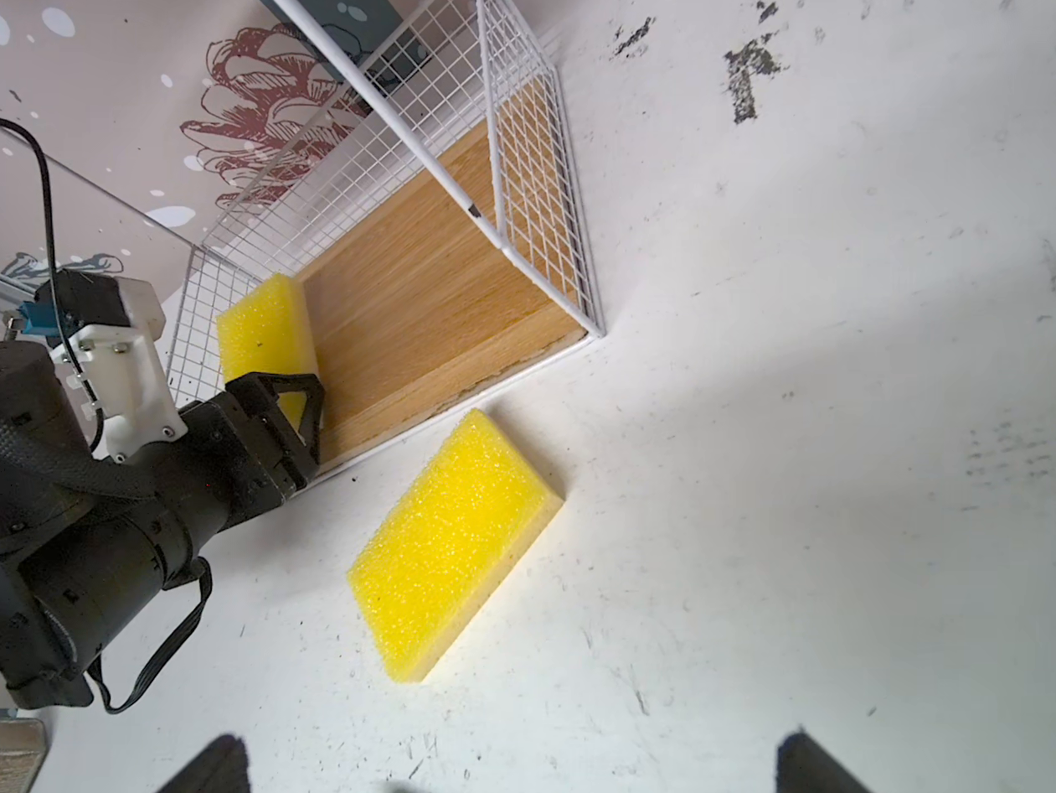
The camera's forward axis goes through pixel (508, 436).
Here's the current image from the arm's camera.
<question>Estimate the offset from the camera to the yellow foam sponge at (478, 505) in centimetres, expressed along x right, y up, z backward.</question>
<answer>(-1.6, -2.9, -26.8)</answer>
